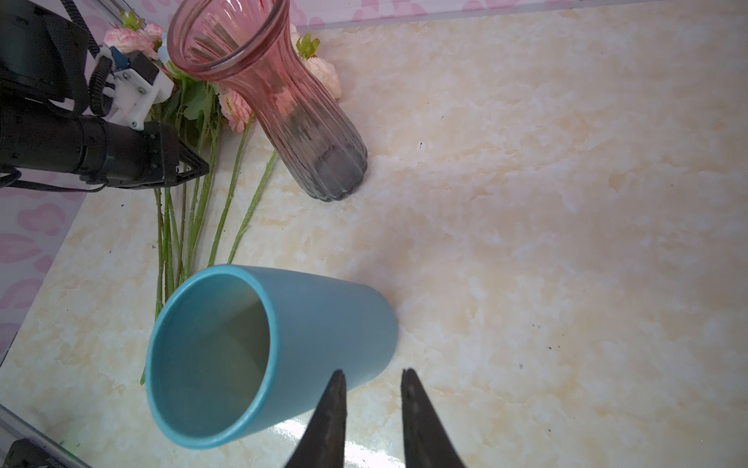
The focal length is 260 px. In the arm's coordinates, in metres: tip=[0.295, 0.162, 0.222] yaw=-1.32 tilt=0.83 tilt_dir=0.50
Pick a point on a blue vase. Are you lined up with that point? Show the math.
Blue vase: at (308, 324)
Where the gripper would land, going straight down: (420, 347)
Gap right in the picture ≈ -0.037 m
Gap up in the picture ≈ 0.021 m
Picture right, in the arm's axes = (cos(yaw), sin(yaw)) = (cos(-1.32), sin(-1.32)) = (0.248, -0.969)
Picture up, in the arm's axes = (-sin(yaw), cos(yaw)) = (0.969, 0.248)
Move = gap right × picture right + gap up × picture up = -0.037 × (0.248, -0.969) + 0.021 × (0.969, 0.248) = (0.011, 0.041) m
Target = tip + move = (0.295, 0.162) + (0.011, 0.041) = (0.306, 0.203) m
Distance to move = √(0.011² + 0.041²) = 0.042 m
Lined up (within 0.02 m)? 0.042 ≥ 0.02, so no
